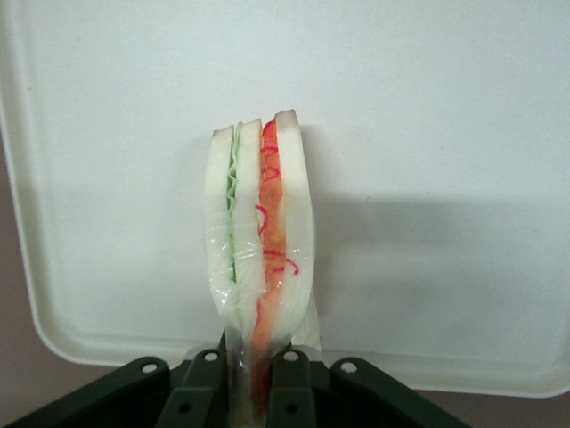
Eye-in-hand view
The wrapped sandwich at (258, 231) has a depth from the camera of 14.3 cm.
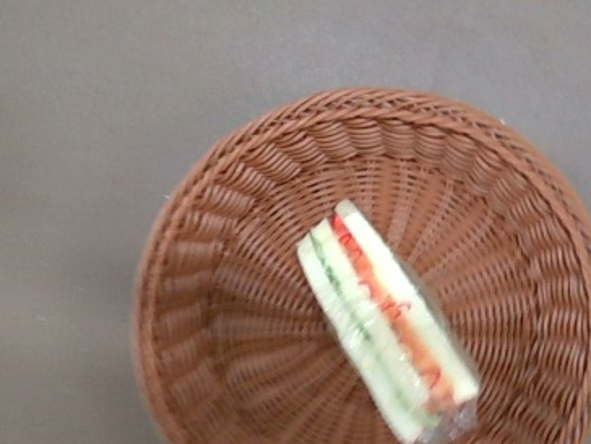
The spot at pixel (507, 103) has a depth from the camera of 41.0 cm.
